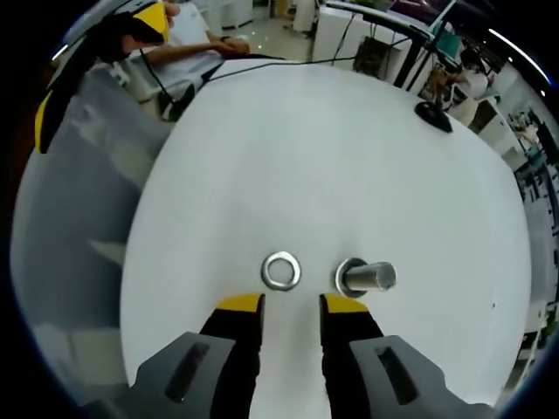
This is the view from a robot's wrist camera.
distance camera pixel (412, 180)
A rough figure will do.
Approx. 20cm.
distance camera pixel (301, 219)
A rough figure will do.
Approx. 18cm.
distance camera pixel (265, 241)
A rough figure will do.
Approx. 17cm.
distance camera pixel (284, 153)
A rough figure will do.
Approx. 20cm.
